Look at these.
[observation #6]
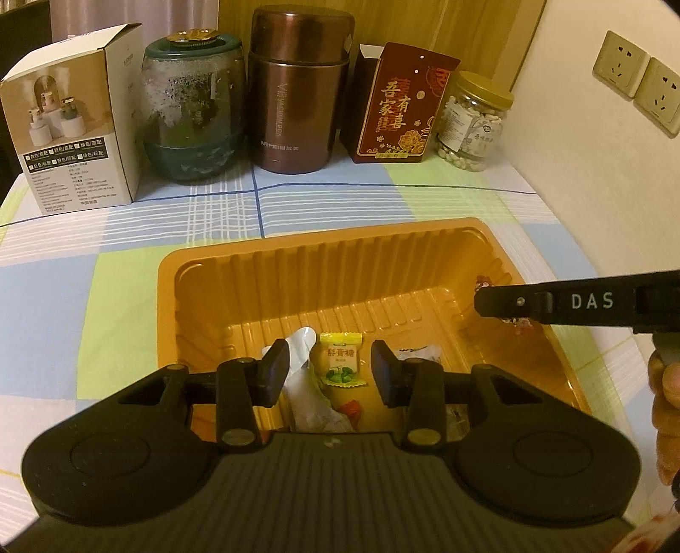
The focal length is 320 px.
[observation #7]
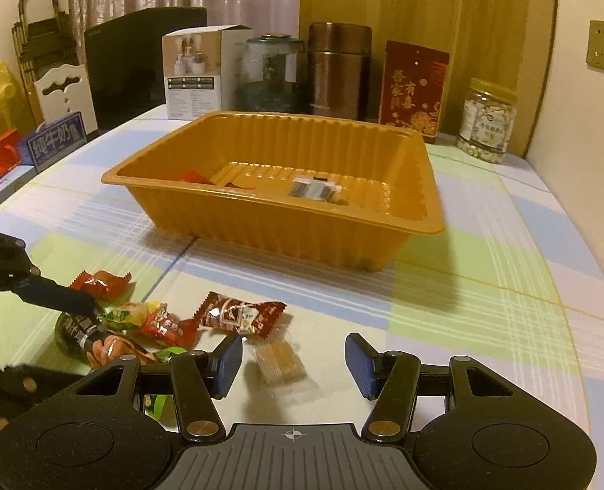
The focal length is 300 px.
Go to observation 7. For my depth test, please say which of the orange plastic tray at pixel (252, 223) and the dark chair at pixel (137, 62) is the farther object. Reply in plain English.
Of the pair the orange plastic tray at pixel (252, 223) and the dark chair at pixel (137, 62), the one farther out is the dark chair.
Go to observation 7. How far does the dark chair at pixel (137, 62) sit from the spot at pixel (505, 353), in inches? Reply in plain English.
Measured point to point, the spot at pixel (505, 353) and the dark chair at pixel (137, 62) are 38.6 inches apart.
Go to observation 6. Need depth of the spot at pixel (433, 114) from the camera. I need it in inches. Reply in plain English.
From where the picture was taken, the spot at pixel (433, 114) is about 14.4 inches away.
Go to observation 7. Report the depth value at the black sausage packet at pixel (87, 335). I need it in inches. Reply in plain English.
Relative to the camera, the black sausage packet at pixel (87, 335) sits at a depth of 5.9 inches.
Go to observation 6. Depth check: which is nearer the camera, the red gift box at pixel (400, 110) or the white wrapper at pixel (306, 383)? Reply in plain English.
When the red gift box at pixel (400, 110) and the white wrapper at pixel (306, 383) are compared by distance to the camera, the closer is the white wrapper.
